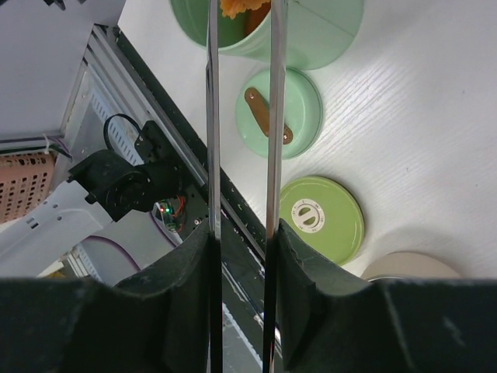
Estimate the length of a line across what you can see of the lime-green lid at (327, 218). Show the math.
True size ≈ 10.6 cm
Opposite edges: (291, 182), (358, 249)
Apparent size = √((358 − 291)² + (249 − 182)²) = 95 px
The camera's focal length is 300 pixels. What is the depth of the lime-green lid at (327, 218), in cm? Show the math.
Depth = focal length × true size / apparent size = 300 × 10.6 / 95 = 33.5 cm
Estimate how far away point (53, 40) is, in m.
0.519
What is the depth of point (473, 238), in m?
0.281
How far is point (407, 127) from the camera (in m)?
0.292
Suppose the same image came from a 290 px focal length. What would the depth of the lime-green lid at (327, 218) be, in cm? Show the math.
Depth = focal length × true size / apparent size = 290 × 10.6 / 95 = 32.4 cm
